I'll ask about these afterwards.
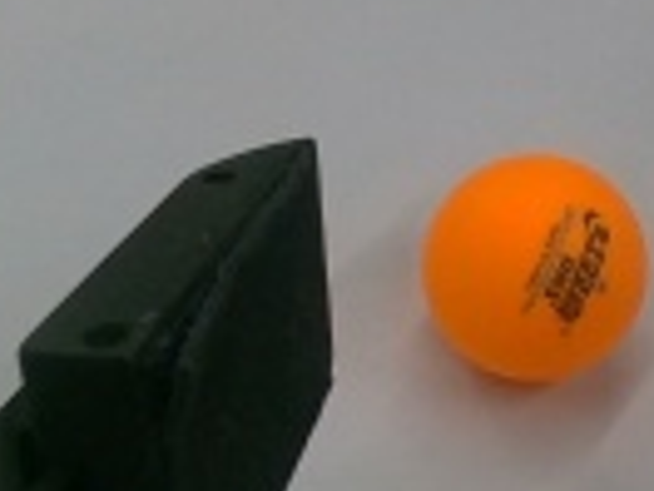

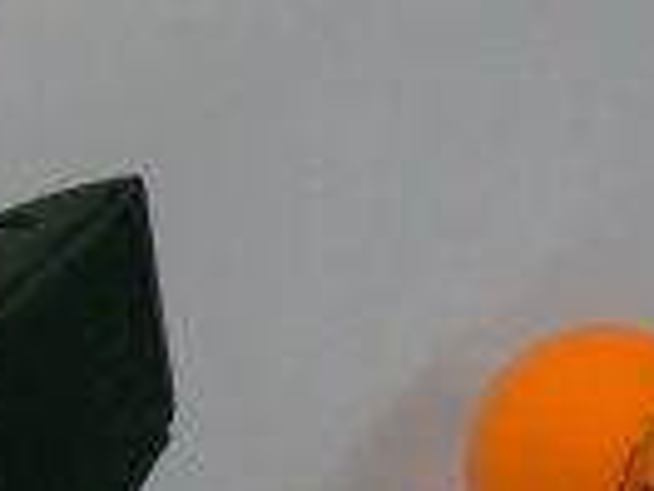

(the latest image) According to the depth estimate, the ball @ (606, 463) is 139 mm from the camera.
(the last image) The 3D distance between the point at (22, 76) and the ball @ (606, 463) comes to 145 mm.
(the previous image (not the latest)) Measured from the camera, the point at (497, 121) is 247 mm away.
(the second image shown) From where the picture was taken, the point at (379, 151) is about 219 mm away.
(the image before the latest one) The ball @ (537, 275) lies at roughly 173 mm from the camera.
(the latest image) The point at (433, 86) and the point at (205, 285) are 66 mm apart.
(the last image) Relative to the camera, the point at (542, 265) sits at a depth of 203 mm.
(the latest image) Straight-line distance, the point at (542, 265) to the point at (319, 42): 72 mm.
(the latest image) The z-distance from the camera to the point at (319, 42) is 237 mm.
